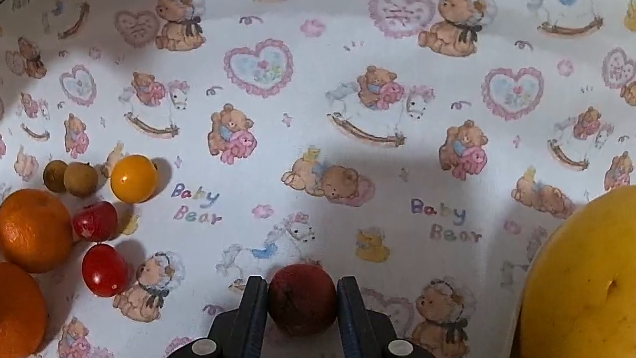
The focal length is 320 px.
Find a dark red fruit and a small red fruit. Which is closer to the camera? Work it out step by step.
Dark red fruit: at (95, 223), depth ≈ 14.2 cm
Small red fruit: at (302, 294), depth ≈ 11.1 cm
Comparison: 11.1 < 14.2
Closer to the camera: small red fruit
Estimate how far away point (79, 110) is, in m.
0.185
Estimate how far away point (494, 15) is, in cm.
10.6
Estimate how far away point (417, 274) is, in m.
0.133
